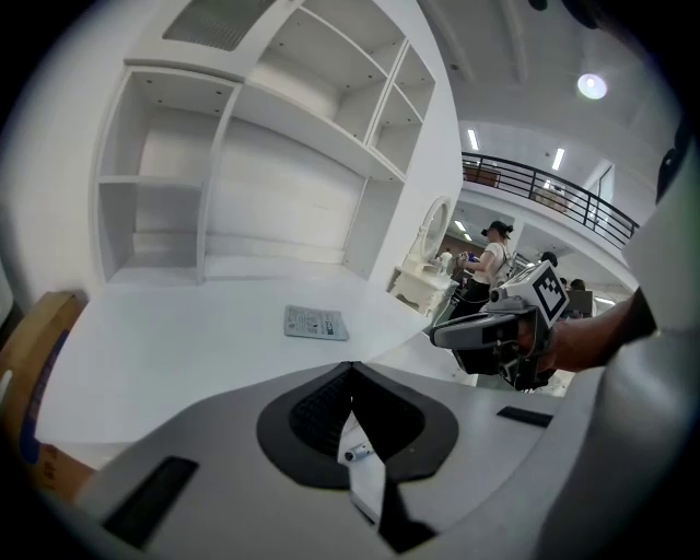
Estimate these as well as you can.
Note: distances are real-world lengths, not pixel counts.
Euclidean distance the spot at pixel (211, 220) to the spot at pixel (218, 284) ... 28.1 centimeters
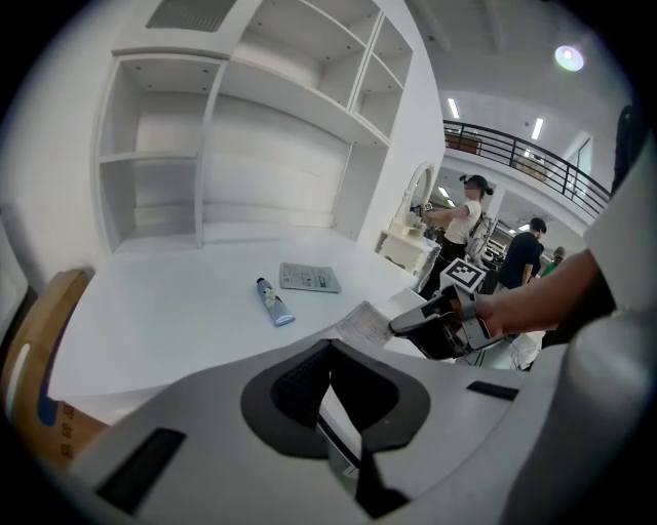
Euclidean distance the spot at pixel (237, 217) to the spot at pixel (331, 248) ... 42.1 centimeters
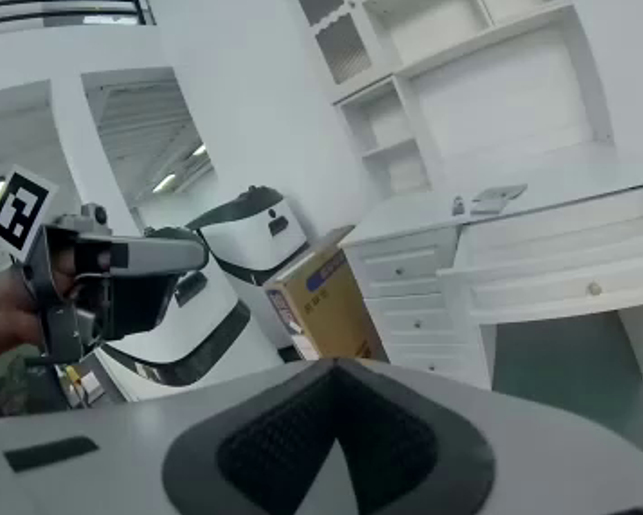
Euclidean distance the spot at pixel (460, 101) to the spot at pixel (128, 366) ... 168.8 centimeters
